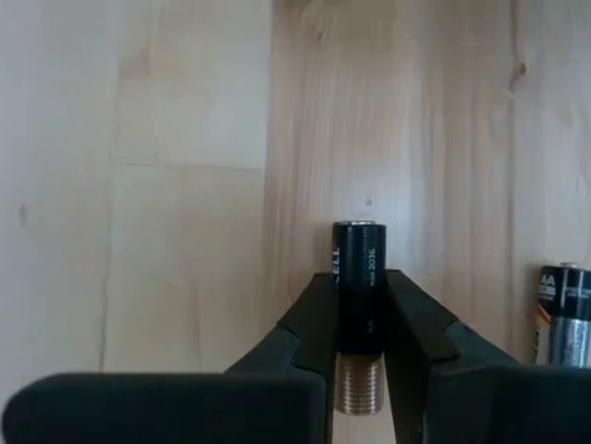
**Question:** Tell me the distance from the camera to the dark battery at pixel (358, 283). Give it in m.
**Answer:** 0.092 m

**Question:** Tell me the distance from the camera to the silvery battery at pixel (563, 312). Give it in m.
**Answer:** 0.108 m

**Question:** Tell me the distance from the camera to point (387, 78). Give it in m.
**Answer:** 0.117 m

